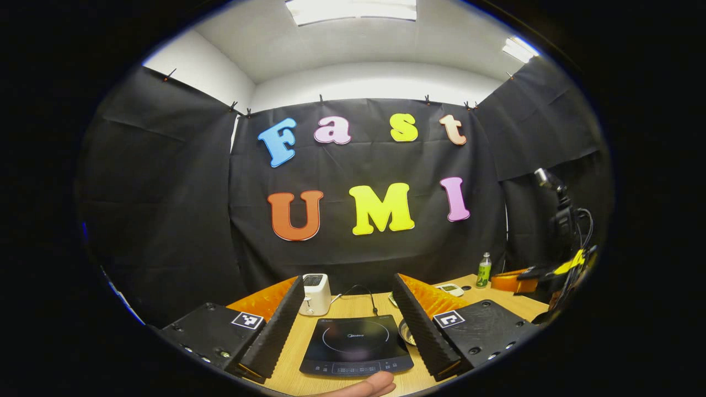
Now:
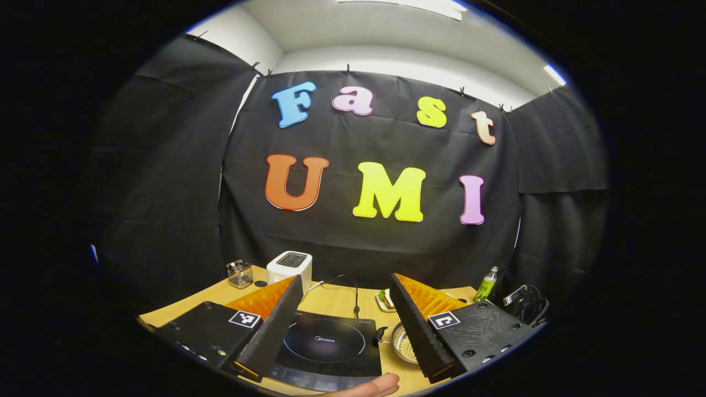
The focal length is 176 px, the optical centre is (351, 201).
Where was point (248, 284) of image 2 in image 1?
hidden
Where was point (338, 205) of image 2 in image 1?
[339, 229]
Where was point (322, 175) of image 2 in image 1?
[320, 205]
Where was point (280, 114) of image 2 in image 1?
[269, 154]
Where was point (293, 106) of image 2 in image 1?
[280, 144]
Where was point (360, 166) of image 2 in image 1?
[351, 191]
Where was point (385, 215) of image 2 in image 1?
[381, 229]
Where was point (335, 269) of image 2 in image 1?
[349, 282]
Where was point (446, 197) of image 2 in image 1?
[431, 202]
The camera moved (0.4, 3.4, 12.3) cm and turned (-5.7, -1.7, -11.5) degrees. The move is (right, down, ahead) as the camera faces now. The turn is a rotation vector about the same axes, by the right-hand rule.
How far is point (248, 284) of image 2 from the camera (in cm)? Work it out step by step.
Same point in image 1: hidden, so can't triangulate
Depth ≈ 50.7 cm
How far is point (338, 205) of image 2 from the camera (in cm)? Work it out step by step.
Same point in image 1: (339, 229)
Lens distortion: small
With the camera's turn undone = (339, 229) rotated by (5.7, 1.7, 11.5) degrees = (341, 209)
Shift in y = 209 - 205 = 4 px, too small to triangulate
Depth ≈ 80.2 cm
